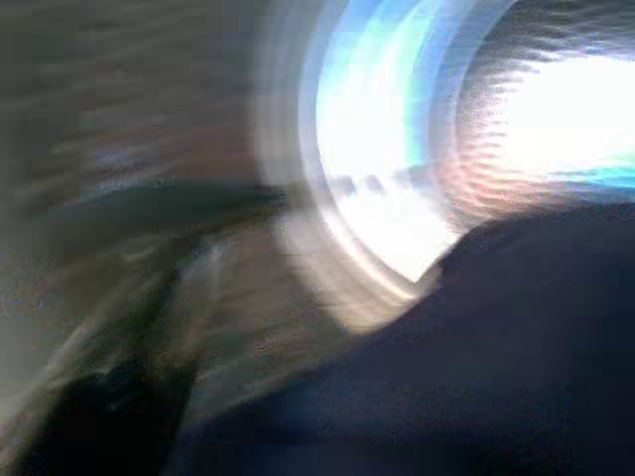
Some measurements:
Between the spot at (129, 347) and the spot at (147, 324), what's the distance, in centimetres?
0.5 cm.
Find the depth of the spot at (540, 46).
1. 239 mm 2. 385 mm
2
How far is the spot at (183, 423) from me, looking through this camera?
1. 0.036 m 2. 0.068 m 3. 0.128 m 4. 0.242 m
2
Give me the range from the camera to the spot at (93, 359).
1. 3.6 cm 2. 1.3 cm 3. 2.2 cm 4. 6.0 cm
4
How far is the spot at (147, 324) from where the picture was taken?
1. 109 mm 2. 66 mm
2
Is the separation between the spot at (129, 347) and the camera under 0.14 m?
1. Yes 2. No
1
